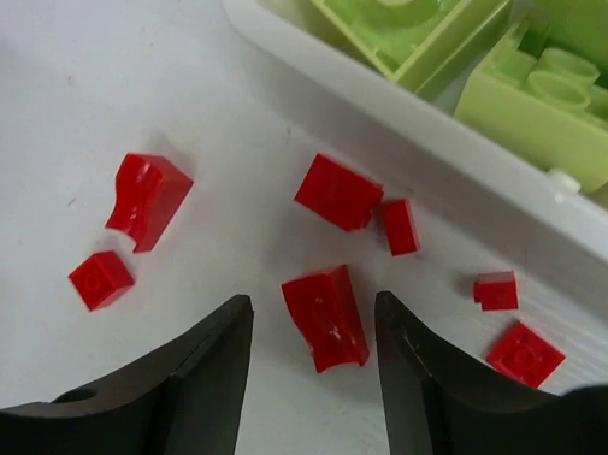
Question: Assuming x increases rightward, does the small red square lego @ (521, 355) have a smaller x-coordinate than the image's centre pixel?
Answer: No

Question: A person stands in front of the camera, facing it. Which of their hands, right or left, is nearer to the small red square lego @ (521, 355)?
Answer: Left

